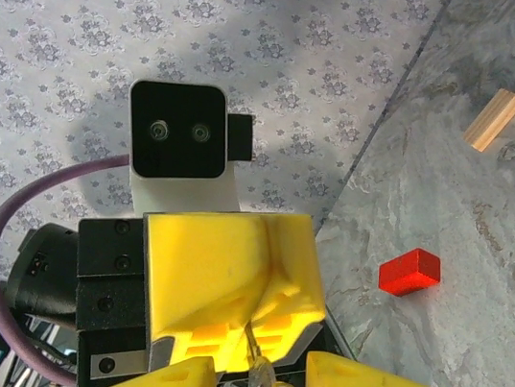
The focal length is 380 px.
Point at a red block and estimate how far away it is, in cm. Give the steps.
Pixel: (412, 272)
Edges: (378, 282), (439, 261)
Size in pixels = √((439 - 378)² + (282 - 261)²) = 65 px
True size ≈ 6.6 cm
Depth = focal length × true size / size in pixels = 380 × 6.6 / 65 = 38.6 cm
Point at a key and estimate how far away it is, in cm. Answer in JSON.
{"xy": [261, 374], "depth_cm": 9.8}
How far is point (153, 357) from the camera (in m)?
0.102
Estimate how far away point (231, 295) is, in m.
0.086
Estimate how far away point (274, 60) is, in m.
0.642
